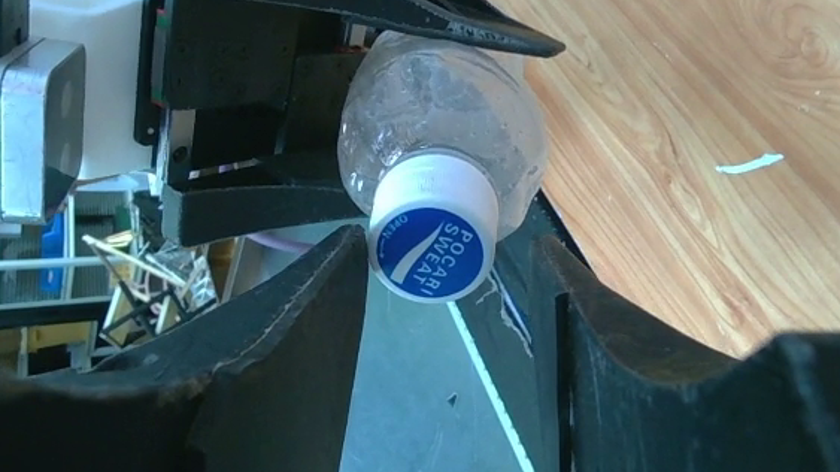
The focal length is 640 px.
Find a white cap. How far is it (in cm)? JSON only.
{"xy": [436, 203], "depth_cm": 14.2}
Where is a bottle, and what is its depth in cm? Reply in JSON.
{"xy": [443, 136], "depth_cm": 17.9}
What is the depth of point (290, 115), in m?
0.239
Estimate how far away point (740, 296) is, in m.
0.289
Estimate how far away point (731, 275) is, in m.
0.293
